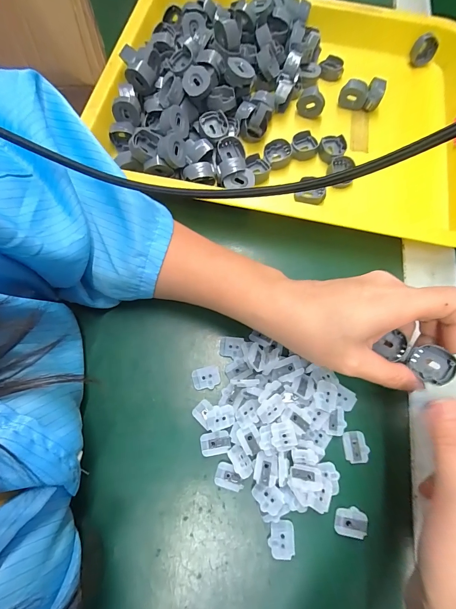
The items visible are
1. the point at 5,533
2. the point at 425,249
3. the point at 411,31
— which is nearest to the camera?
the point at 5,533

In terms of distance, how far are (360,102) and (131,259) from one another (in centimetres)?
29.9

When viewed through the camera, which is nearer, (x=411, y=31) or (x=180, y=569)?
(x=180, y=569)

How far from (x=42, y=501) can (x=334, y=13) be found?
512 millimetres

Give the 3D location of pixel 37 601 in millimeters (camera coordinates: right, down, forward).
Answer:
(-92, 143, 152)

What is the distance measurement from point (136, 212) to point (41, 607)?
0.22 m

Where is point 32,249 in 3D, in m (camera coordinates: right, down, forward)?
(-0.112, -0.032, 0.180)

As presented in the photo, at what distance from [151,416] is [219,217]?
18.9cm

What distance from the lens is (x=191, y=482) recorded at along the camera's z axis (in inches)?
8.82

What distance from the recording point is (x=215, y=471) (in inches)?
8.85

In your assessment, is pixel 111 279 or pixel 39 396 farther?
pixel 111 279

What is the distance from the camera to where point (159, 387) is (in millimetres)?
244

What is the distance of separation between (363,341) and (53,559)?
0.21 meters

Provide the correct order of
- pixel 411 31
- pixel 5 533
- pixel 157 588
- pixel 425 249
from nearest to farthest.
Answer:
pixel 5 533 < pixel 157 588 < pixel 425 249 < pixel 411 31

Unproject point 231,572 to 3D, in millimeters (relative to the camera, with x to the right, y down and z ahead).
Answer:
(2, 177, 207)

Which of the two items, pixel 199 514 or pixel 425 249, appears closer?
pixel 199 514

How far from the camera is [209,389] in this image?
24.6cm

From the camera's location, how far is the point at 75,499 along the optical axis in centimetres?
21.3

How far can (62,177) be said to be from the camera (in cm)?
20.2

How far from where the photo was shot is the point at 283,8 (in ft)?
1.13

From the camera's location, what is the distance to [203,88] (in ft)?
0.93

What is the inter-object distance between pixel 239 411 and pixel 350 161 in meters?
0.26

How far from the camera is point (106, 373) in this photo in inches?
9.69
